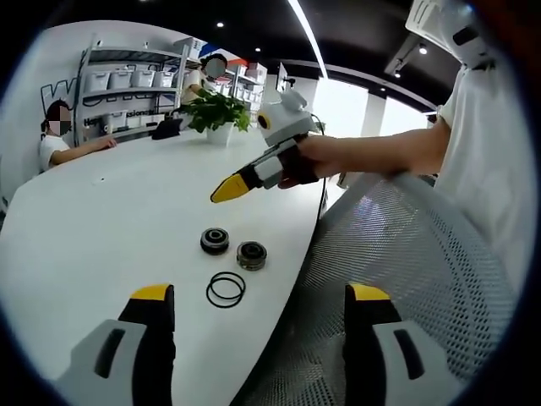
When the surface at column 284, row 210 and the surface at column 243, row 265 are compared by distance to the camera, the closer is the surface at column 243, row 265.
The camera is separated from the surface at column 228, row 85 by 313 centimetres.
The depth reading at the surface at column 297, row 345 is 15 centimetres.
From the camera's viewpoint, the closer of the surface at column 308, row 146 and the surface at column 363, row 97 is the surface at column 308, row 146.
